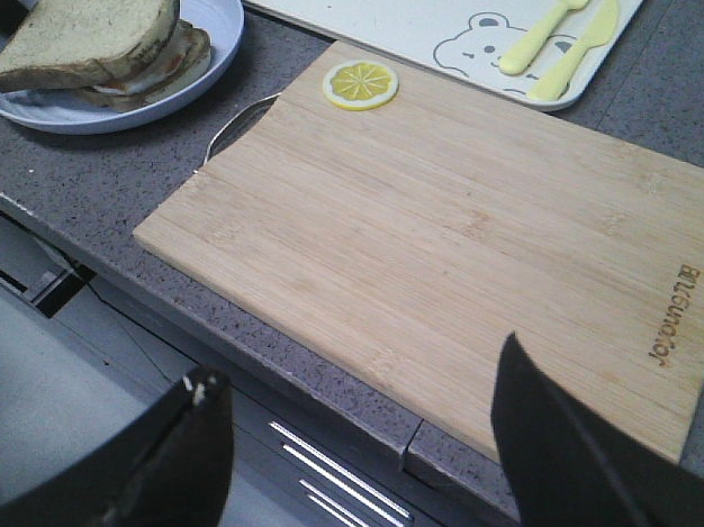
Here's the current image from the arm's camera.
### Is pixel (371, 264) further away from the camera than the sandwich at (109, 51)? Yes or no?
No

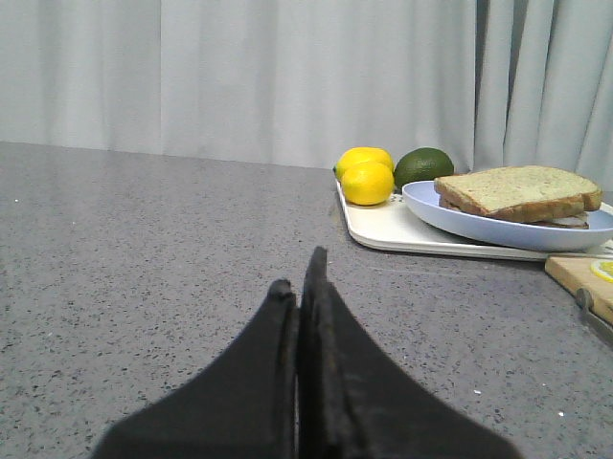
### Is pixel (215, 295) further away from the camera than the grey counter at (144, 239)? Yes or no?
No

